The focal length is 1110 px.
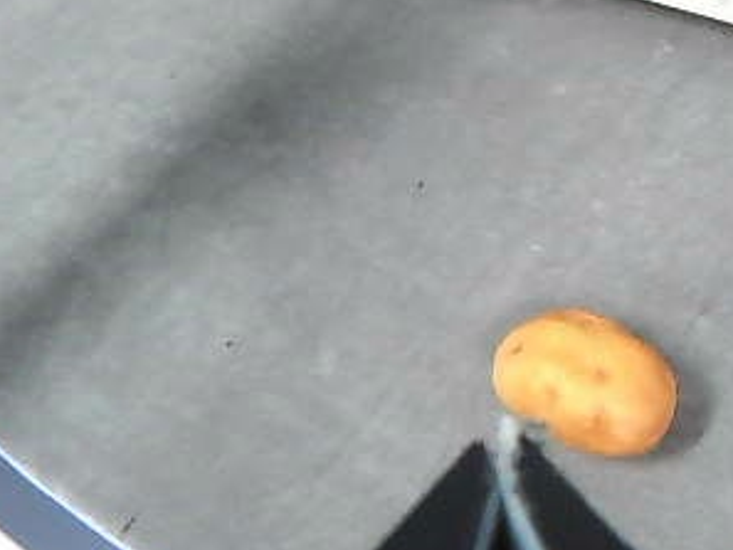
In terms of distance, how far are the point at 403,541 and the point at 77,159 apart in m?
0.685

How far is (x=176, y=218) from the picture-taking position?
70.0cm

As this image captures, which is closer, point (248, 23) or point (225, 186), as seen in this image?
point (225, 186)

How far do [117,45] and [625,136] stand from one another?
375 mm

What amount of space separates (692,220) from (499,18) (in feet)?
0.686

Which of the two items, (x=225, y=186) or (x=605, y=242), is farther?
(x=225, y=186)

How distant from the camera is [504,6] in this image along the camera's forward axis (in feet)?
2.369

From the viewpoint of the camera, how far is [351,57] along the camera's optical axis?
2.412 ft

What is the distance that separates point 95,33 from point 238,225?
0.750ft

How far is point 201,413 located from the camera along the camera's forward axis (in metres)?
0.615

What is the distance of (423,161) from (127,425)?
0.225 metres

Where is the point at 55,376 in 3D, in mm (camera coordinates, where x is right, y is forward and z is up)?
(-173, 658, -57)

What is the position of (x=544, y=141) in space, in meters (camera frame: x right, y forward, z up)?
(0.105, 0.650, 0.079)

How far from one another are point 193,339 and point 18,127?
0.239 meters

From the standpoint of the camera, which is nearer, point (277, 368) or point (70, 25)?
point (277, 368)

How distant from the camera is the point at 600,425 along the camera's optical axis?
0.495 meters

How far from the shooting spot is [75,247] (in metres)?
0.710

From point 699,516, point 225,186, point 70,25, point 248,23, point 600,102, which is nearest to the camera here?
point 699,516

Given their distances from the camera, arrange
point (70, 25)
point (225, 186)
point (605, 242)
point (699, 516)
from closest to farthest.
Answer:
1. point (699, 516)
2. point (605, 242)
3. point (225, 186)
4. point (70, 25)

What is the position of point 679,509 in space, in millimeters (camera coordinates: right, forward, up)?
(145, 507, -110)

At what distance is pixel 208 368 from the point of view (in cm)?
63.1

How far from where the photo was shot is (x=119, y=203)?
0.720m

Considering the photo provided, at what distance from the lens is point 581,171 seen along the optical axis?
631 mm
